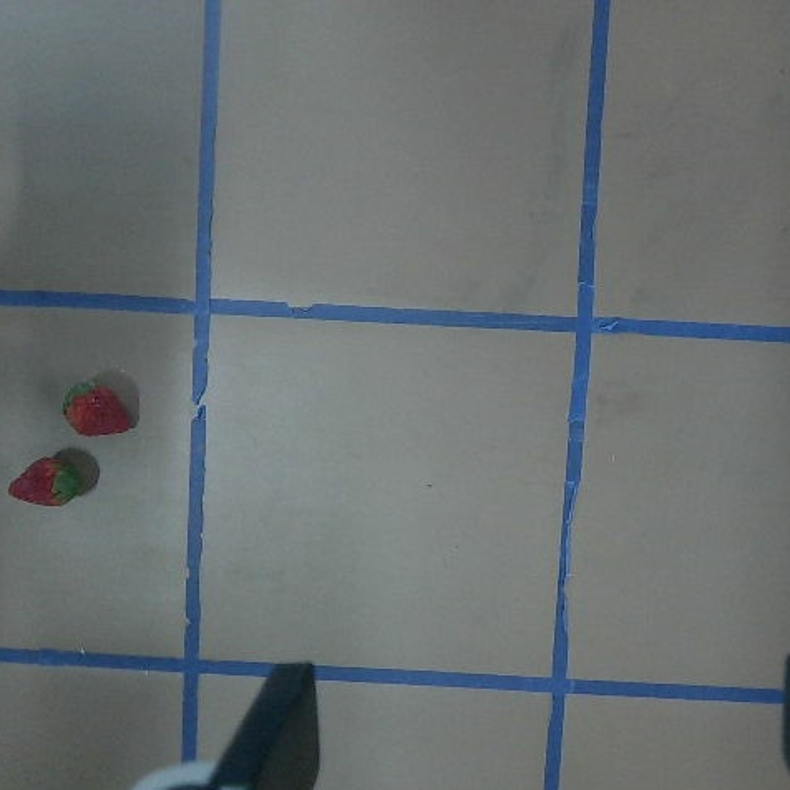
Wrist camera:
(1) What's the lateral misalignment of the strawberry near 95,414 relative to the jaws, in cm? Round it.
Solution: left 25 cm
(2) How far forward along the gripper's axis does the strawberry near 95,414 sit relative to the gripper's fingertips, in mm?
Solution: 311 mm
